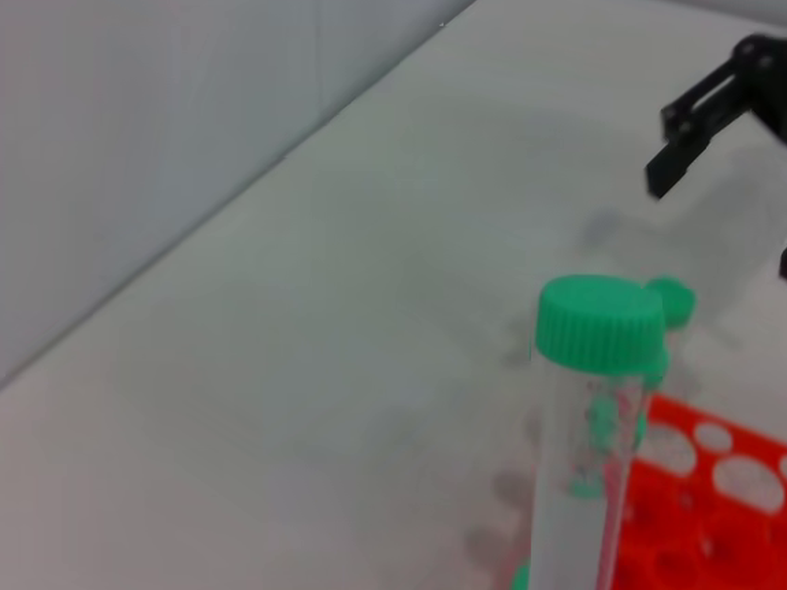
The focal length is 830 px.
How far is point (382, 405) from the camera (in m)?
0.46
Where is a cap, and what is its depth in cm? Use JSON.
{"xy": [679, 300], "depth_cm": 34.7}
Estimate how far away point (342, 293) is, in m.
0.52
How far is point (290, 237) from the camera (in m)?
0.57
